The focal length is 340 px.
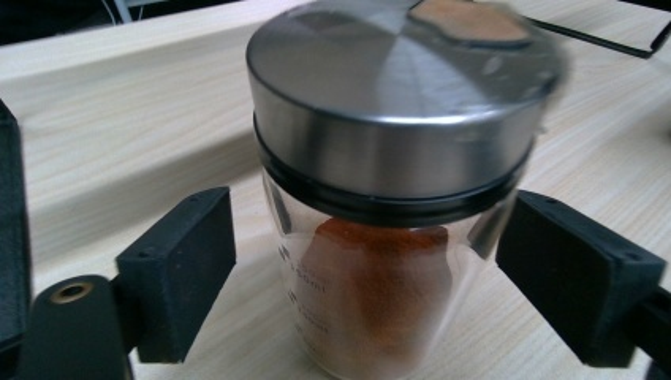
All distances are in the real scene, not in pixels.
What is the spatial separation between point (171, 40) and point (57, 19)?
5.822 ft

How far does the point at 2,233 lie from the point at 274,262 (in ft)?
0.364

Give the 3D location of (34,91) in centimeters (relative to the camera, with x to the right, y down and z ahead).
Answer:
(-20.1, -6.6, 22.8)

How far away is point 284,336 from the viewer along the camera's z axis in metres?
0.110

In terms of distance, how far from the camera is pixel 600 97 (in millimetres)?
221

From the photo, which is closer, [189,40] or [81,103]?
[81,103]

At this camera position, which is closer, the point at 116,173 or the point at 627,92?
the point at 116,173

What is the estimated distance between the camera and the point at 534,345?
0.107 meters

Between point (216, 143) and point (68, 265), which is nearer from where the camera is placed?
point (68, 265)

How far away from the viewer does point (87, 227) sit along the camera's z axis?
14.3 cm

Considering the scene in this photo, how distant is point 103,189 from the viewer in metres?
0.160

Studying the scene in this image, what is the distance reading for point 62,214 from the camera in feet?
0.485

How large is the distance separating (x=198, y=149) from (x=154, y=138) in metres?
0.030

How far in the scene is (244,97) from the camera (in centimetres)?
22.2

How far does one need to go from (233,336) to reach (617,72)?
30.7cm

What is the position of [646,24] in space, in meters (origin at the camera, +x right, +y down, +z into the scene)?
(0.291, -0.156, 0.321)

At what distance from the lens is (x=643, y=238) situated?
0.138 meters

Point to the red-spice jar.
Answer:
(396, 198)
